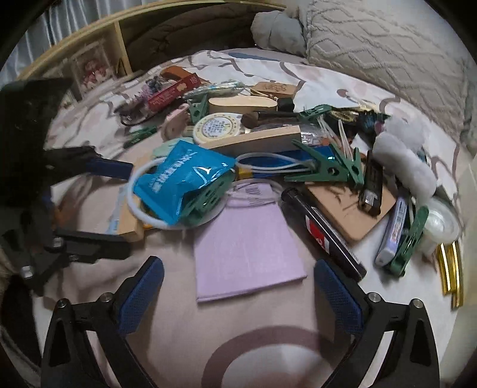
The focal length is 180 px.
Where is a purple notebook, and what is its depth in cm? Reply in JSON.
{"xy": [246, 251], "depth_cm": 11.2}
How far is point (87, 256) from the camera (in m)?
0.073
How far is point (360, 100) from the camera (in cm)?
20.0
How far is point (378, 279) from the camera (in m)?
0.097
